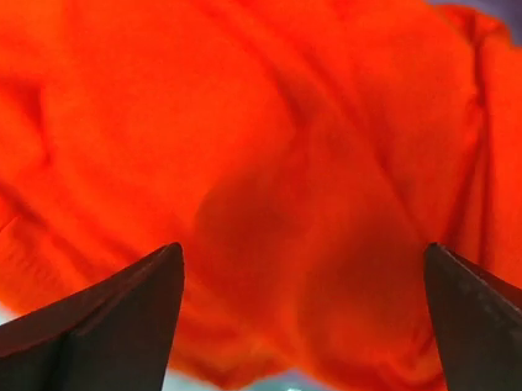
Centering the tool tip on the cloth at pixel (131, 82) calls for a sideways translation of 5.3 cm left.
The fingertips would draw level with the cloth at pixel (131, 82) after a forward move of 4.2 cm.
